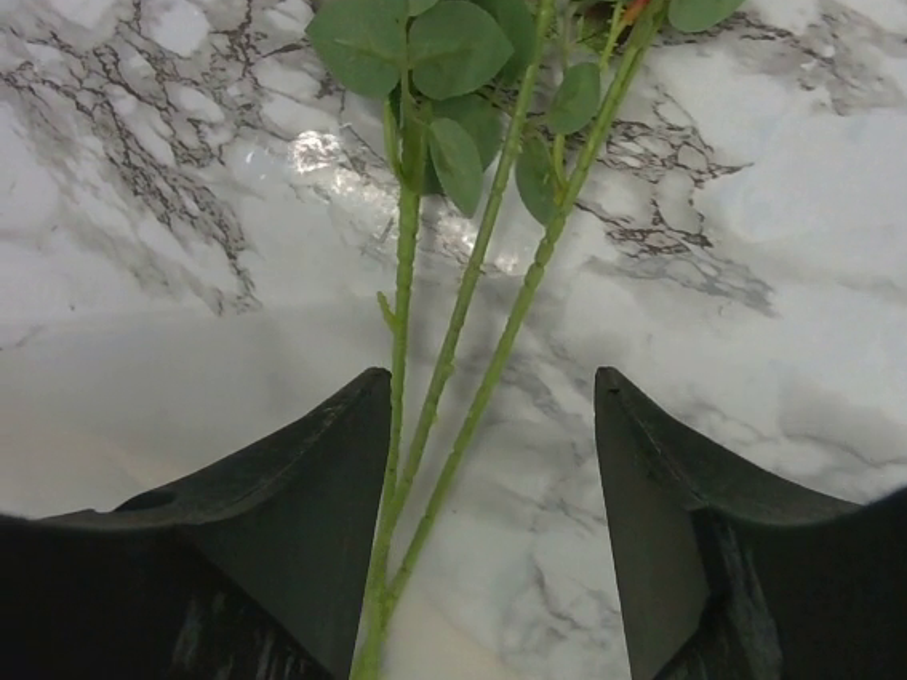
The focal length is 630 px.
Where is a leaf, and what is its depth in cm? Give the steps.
Location: (459, 47)
Opposite edges: (412, 76), (495, 21)
Apparent span = √((495 - 412)² + (76 - 21)²) = 100 px
Real span ≈ 3.3 cm
Distance from the camera = focal length × real span / apparent span = 630 × 3.3 / 100 = 20.8 cm
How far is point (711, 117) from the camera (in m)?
0.24
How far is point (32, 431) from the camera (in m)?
0.25
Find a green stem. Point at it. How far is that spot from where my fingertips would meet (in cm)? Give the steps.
Where the fingertips would meet: pixel (490, 382), depth ≈ 14.9 cm
Green stem: pixel (642, 39), depth ≈ 21.3 cm
Forward = object depth - fingertip depth = 21.3 - 14.9 = 6.4 cm
Right of the fingertips ≈ 4.9 cm
Down from the fingertips ≈ -10.8 cm
Straight-line distance = √(forward² + right² + down²) = √(6.4² + 4.9² + (-10.8)²) = 13.5 cm
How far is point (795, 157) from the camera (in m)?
0.24
